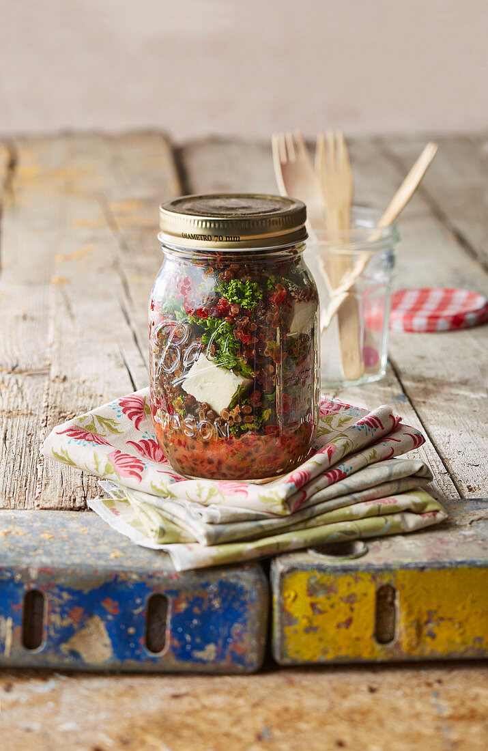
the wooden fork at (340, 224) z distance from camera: 832 mm.
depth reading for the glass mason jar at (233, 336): 596 mm.
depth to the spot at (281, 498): 588 mm.
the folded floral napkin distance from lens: 593 mm.
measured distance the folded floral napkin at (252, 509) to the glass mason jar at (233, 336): 79 mm.
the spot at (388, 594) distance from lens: 585 mm.
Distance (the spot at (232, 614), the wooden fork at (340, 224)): 330 mm.
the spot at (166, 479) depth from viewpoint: 617 mm.
